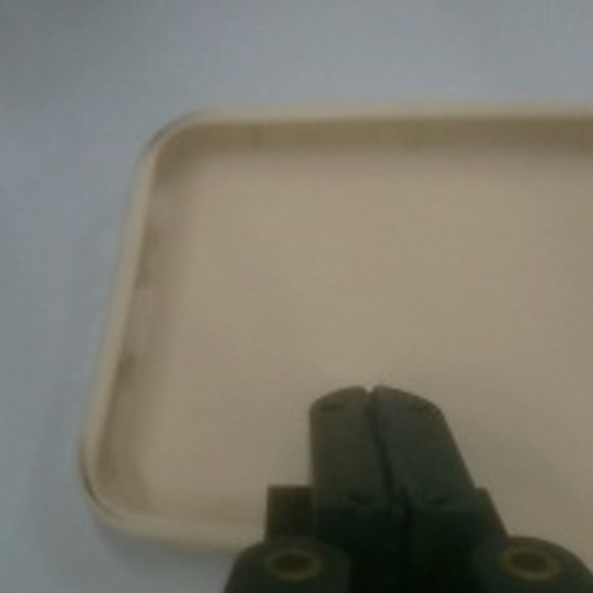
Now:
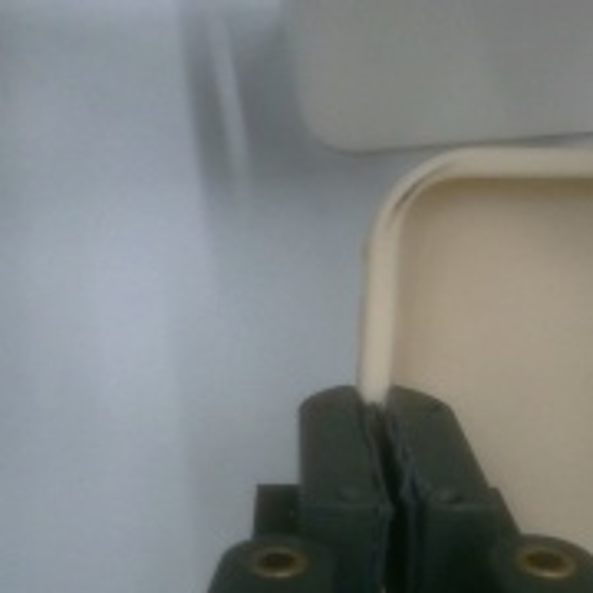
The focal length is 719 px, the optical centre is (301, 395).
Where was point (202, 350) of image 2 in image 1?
[34, 307]
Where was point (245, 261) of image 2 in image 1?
[66, 155]
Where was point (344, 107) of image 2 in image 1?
out of view
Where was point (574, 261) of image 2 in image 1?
out of view
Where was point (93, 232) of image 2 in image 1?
out of view
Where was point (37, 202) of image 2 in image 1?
out of view
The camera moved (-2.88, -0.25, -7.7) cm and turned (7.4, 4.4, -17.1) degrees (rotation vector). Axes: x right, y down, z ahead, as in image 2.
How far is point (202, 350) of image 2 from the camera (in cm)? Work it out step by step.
In image 1: (34, 307)
Lens distortion: small
Without the rotation = (34, 307) rotated by (-7.4, -4.4, 17.1) degrees = (-1, 314)
Parallax in x = -1 − 202 = -203 px
Pixels from centre = -1 − 301 = -302 px
Depth = (focal length × move right − pixels from centre × move ahead) / parallax = (719 × (-2.88) − (-302) × (-7.7)) / (-203) = (-2070.72 − 2325.4) / (-203) = -4396.12 / (-203) = 21.7 cm
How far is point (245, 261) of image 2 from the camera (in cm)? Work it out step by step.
In image 1: (66, 155)
Lens distortion: small
Without the rotation = (66, 155) rotated by (-7.4, -4.4, 17.1) degrees = (82, 184)
Parallax in x = 82 − 245 = -163 px
Pixels from centre = 82 − 301 = -219 px
Depth = (focal length × move right − pixels from centre × move ahead) / parallax = (719 × (-2.88) − (-219) × (-7.7)) / (-163) = (-2070.72 − 1686.3) / (-163) = -3757.02 / (-163) = 23.0 cm
